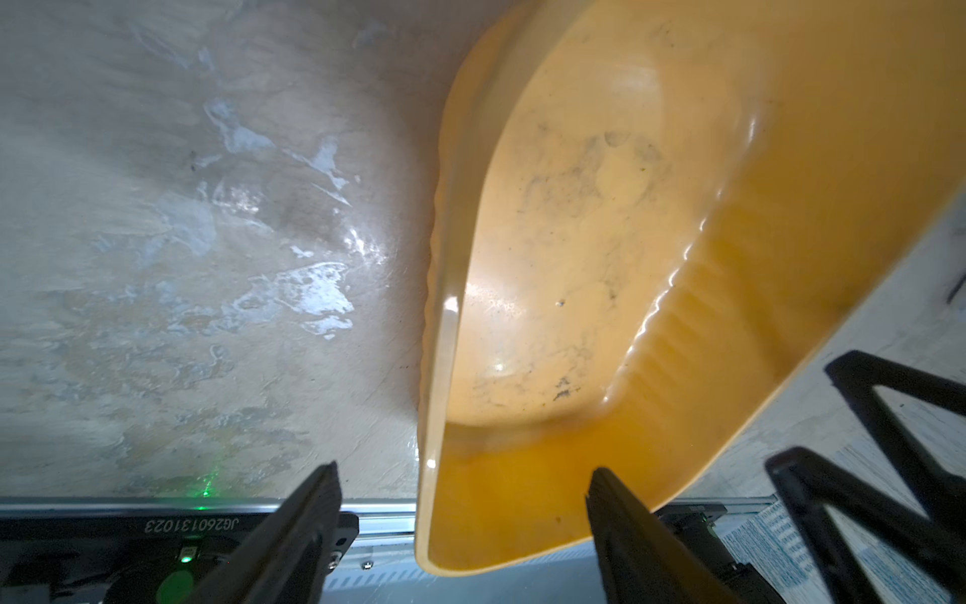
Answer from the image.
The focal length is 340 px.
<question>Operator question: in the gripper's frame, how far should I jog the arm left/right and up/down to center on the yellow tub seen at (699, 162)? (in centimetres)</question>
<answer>right: 10.0 / up: 7.0</answer>
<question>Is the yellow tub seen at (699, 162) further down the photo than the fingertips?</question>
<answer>no</answer>
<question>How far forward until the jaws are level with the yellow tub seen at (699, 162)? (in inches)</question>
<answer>3.7</answer>
